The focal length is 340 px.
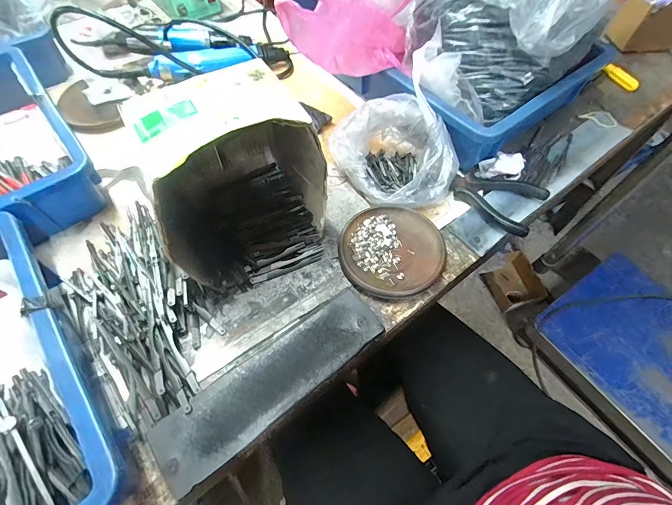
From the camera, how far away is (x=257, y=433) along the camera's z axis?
277 millimetres

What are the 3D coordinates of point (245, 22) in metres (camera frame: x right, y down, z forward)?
(-0.161, -0.407, 0.609)

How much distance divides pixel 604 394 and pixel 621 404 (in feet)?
0.11

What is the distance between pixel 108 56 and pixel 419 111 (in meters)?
0.54

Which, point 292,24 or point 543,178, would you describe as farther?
point 543,178

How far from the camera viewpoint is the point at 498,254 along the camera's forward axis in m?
0.87

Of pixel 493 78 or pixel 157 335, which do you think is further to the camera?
pixel 493 78

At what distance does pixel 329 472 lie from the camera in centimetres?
37.0

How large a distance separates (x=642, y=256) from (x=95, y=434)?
1506 millimetres

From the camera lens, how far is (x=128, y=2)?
661 millimetres

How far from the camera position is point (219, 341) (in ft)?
1.08

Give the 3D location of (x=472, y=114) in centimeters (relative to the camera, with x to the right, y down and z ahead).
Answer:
(17.1, -17.3, 42.9)

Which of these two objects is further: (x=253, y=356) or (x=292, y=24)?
(x=292, y=24)

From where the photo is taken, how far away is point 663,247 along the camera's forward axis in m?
1.09

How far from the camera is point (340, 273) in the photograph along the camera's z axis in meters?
0.37

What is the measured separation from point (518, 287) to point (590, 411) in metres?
0.35

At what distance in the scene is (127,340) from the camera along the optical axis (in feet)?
0.95

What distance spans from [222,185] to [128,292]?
5.46 inches

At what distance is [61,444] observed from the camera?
0.777ft

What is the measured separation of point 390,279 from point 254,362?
156 mm

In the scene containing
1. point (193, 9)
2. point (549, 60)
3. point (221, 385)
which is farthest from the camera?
point (193, 9)

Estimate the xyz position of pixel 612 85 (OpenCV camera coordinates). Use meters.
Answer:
(0.434, -0.261, 0.537)

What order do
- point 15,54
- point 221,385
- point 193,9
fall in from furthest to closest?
1. point 193,9
2. point 15,54
3. point 221,385
